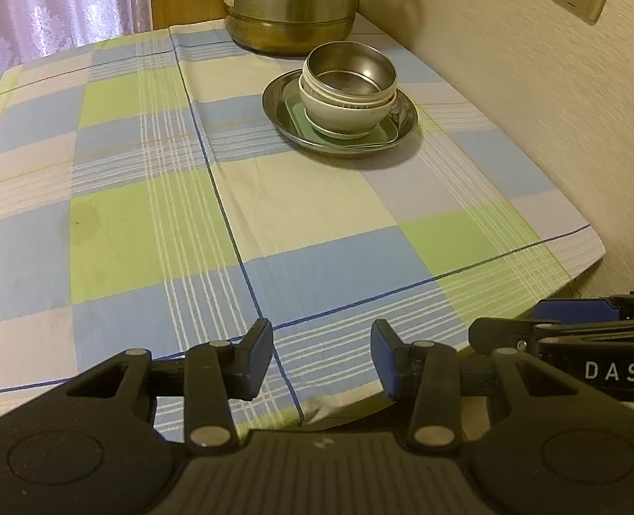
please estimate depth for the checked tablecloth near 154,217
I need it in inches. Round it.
roughly 15 in
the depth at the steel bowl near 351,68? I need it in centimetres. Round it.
roughly 47 cm
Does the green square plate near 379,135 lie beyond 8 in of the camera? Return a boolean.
true
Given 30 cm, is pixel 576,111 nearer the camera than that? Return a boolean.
false
